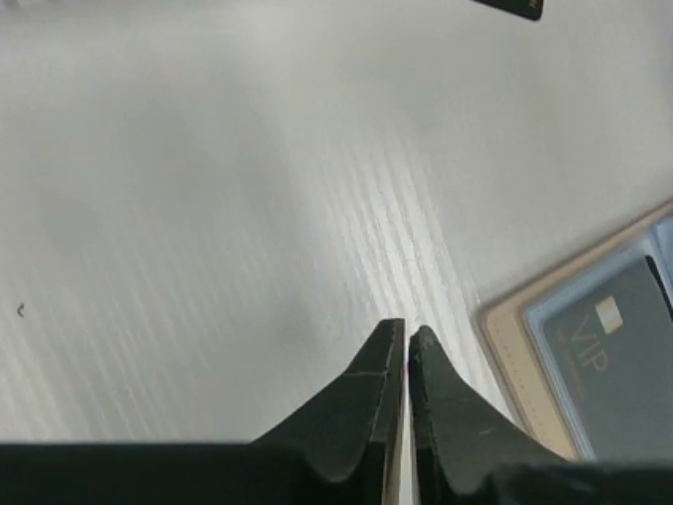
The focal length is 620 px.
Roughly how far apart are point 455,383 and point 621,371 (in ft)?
0.424

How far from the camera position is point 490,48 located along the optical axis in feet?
0.660

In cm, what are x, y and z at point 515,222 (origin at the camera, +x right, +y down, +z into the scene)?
(6.0, -1.0, 20.2)

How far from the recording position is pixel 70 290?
0.168m

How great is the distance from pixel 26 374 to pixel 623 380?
182mm

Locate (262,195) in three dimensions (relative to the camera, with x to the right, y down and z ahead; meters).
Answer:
(-0.021, -0.016, 0.181)

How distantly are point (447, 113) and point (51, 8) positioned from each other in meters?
0.114

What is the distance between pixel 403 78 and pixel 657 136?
0.334ft

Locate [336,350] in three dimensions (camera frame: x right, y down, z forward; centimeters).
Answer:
(0.0, 2.9, 18.6)

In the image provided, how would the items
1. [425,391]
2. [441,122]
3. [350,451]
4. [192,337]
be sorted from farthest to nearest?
[441,122] → [192,337] → [425,391] → [350,451]

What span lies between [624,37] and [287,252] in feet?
0.478

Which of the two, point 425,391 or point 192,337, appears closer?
point 425,391

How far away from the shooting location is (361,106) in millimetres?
189

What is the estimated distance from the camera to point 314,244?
0.185 m

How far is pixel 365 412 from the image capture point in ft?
0.299

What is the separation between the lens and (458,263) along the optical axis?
0.645 ft

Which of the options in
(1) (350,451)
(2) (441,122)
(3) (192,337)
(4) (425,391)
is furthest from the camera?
(2) (441,122)

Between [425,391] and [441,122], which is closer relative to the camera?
[425,391]

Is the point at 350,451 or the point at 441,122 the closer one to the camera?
the point at 350,451

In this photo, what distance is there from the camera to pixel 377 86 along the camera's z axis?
191 millimetres

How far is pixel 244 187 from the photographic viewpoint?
0.591 feet

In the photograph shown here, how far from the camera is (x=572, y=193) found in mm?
208

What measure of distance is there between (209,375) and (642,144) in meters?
0.169
